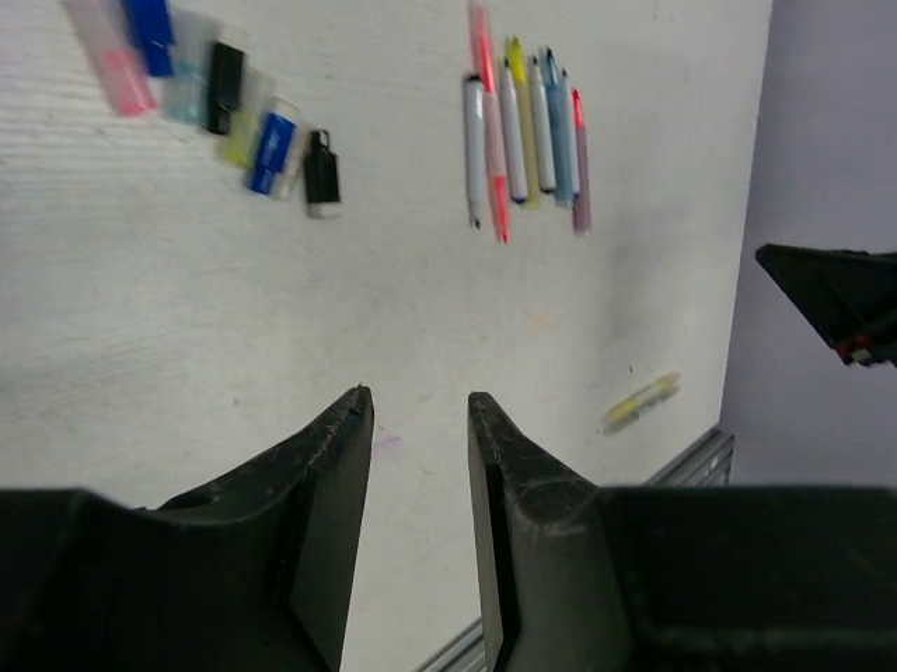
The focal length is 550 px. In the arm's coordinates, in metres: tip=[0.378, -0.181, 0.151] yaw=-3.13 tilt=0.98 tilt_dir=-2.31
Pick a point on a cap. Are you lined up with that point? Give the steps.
Cap: pixel (132, 87)
Spot straight below the gripper: (207, 328)
Offset right in the image ≈ -0.021 m
Offset up in the image ≈ 0.096 m
Image right, in the arm's axes = (cos(yaw), sin(yaw)) = (cos(-3.13), sin(-3.13)) = (-1.000, -0.012)
Image up, in the arm's axes = (-sin(yaw), cos(yaw)) = (0.012, -1.000)
Move = offset right * image right + offset up * image up = -0.021 * (-1.000, -0.012) + 0.096 * (0.012, -1.000) = (0.022, -0.096) m
New position = tip + move = (0.378, -0.181) + (0.022, -0.096) = (0.400, -0.277) m
Distance to move = sqrt(0.022^2 + (-0.096)^2) = 0.098 m
Lined up (within 0.02 m)? 0.098 >= 0.02, so no
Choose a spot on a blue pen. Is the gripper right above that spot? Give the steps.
Blue pen: pixel (555, 91)
Spot straight below the gripper: (207, 328)
Offset right in the image ≈ 0.242 m
Offset up in the image ≈ 0.129 m
Image right, in the arm's axes = (cos(yaw), sin(yaw)) = (cos(-3.13), sin(-3.13)) = (-1.000, -0.012)
Image up, in the arm's axes = (-sin(yaw), cos(yaw)) = (0.012, -1.000)
Move = offset right * image right + offset up * image up = 0.242 * (-1.000, -0.012) + 0.129 * (0.012, -1.000) = (-0.240, -0.132) m
New position = tip + move = (0.378, -0.181) + (-0.240, -0.132) = (0.138, -0.313) m
Distance to move = sqrt((-0.240)^2 + (-0.132)^2) = 0.274 m
Lined up (within 0.02 m)? 0.274 >= 0.02, so no
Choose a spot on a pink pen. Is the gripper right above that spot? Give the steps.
Pink pen: pixel (481, 35)
Spot straight below the gripper: (207, 328)
Offset right in the image ≈ 0.166 m
Offset up in the image ≈ 0.149 m
Image right, in the arm's axes = (cos(yaw), sin(yaw)) = (cos(-3.13), sin(-3.13)) = (-1.000, -0.012)
Image up, in the arm's axes = (-sin(yaw), cos(yaw)) = (0.012, -1.000)
Move = offset right * image right + offset up * image up = 0.166 * (-1.000, -0.012) + 0.149 * (0.012, -1.000) = (-0.164, -0.151) m
New position = tip + move = (0.378, -0.181) + (-0.164, -0.151) = (0.214, -0.332) m
Distance to move = sqrt((-0.164)^2 + (-0.151)^2) = 0.223 m
Lined up (within 0.02 m)? 0.223 >= 0.02, so no
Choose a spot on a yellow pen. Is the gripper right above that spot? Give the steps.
Yellow pen: pixel (515, 48)
Spot straight below the gripper: (207, 328)
Offset right in the image ≈ 0.196 m
Offset up in the image ≈ 0.148 m
Image right, in the arm's axes = (cos(yaw), sin(yaw)) = (cos(-3.13), sin(-3.13)) = (-1.000, -0.012)
Image up, in the arm's axes = (-sin(yaw), cos(yaw)) = (0.012, -1.000)
Move = offset right * image right + offset up * image up = 0.196 * (-1.000, -0.012) + 0.148 * (0.012, -1.000) = (-0.194, -0.150) m
New position = tip + move = (0.378, -0.181) + (-0.194, -0.150) = (0.184, -0.331) m
Distance to move = sqrt((-0.194)^2 + (-0.150)^2) = 0.245 m
Lined up (within 0.02 m)? 0.245 >= 0.02, so no
